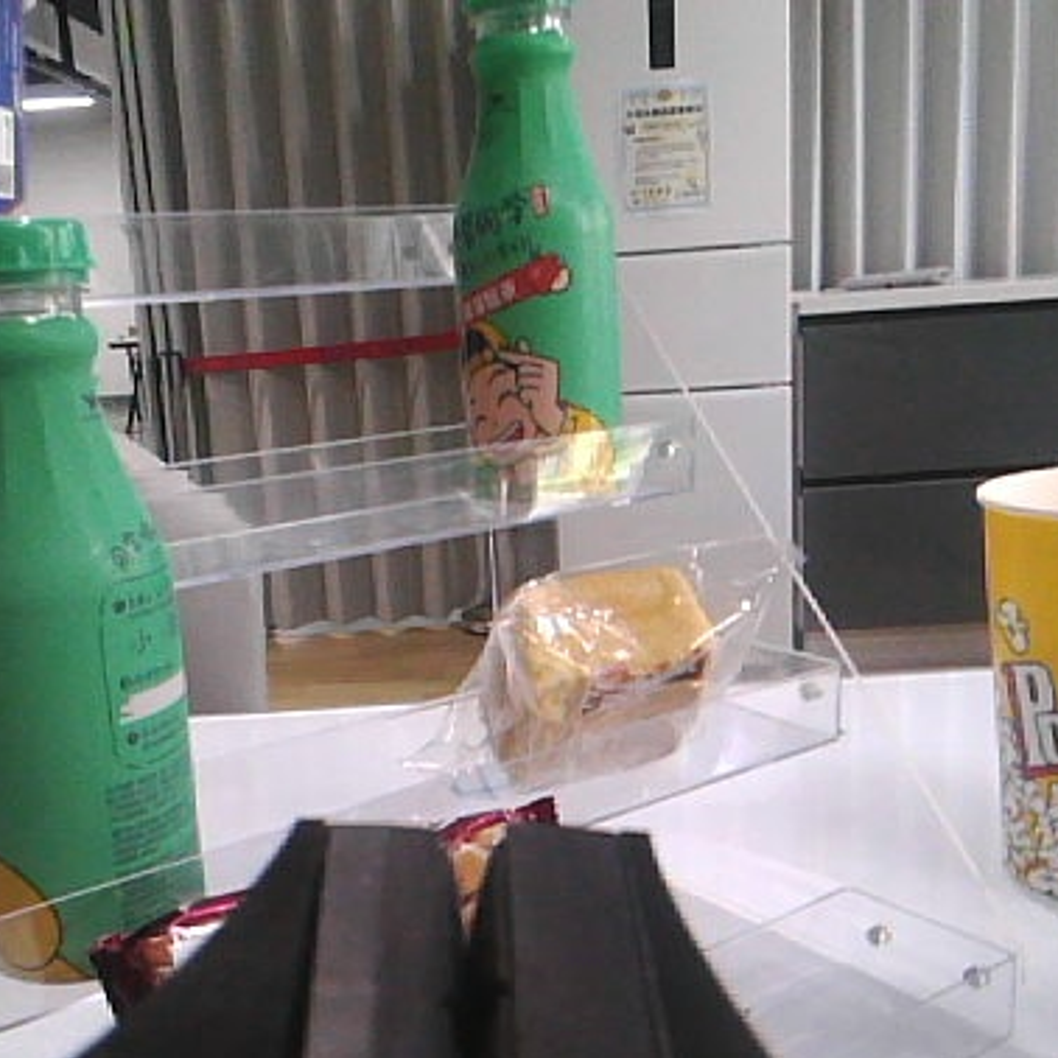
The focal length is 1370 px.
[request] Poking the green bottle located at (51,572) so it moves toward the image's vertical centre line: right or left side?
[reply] left
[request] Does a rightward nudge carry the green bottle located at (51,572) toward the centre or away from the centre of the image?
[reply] toward the centre
